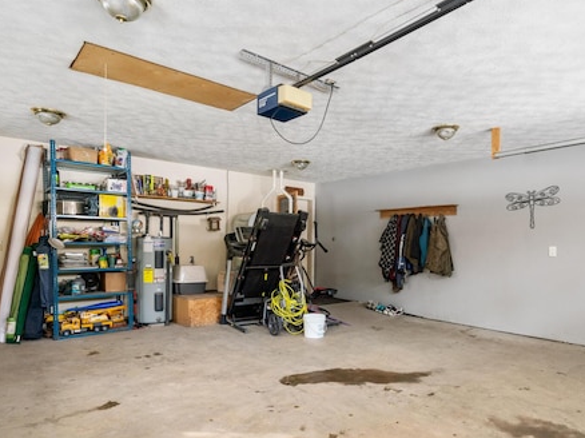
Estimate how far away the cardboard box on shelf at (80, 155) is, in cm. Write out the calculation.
Edges: (66, 152), (97, 156)
Physical size ≈ 41.3 cm
Size in pixels = √((97 - 66)² + (156 - 152)²) = 31 px
Focal length ≈ 380 px
Depth = focal length × physical size / size in pixels = 380 × 41.3 / 31 = 506.3 cm
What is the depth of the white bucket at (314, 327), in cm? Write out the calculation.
Edges: (314, 312), (314, 339)
Physical size ≈ 34.7 cm
Size in pixels = 339 - 312 = 27 px
Depth = focal length × physical size / size in pixels = 380 × 34.7 / 27 = 488.4 cm
